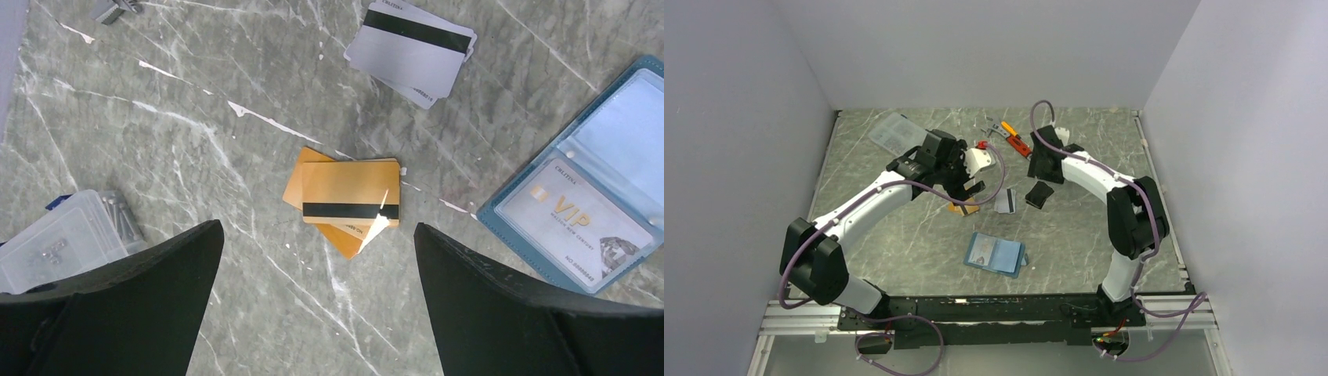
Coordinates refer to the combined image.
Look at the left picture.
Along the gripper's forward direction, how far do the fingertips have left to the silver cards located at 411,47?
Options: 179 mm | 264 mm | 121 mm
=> 179 mm
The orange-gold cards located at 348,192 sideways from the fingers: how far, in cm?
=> right by 2.0 cm
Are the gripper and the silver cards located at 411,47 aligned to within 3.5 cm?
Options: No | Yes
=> No
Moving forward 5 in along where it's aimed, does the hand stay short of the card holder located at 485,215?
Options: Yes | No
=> No
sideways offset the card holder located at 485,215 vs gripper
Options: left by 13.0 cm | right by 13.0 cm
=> right by 13.0 cm
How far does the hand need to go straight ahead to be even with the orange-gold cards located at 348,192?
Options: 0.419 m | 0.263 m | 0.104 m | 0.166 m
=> 0.104 m
